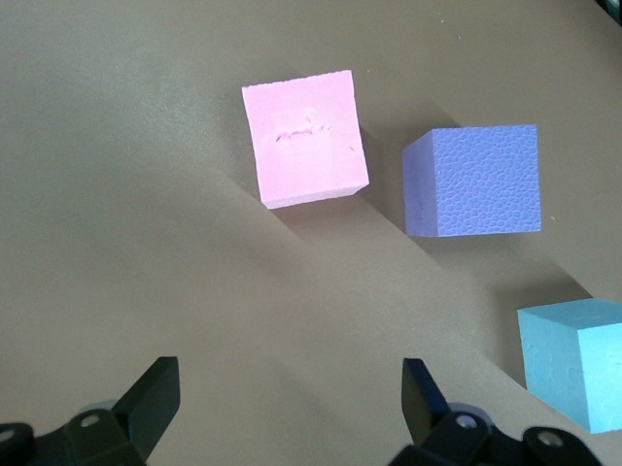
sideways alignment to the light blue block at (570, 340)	right 163 mm
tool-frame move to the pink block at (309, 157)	right 8 mm, up 101 mm, forward 48 mm
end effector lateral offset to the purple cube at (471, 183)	right 98 mm
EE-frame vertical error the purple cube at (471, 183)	up 88 mm
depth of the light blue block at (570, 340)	223 mm
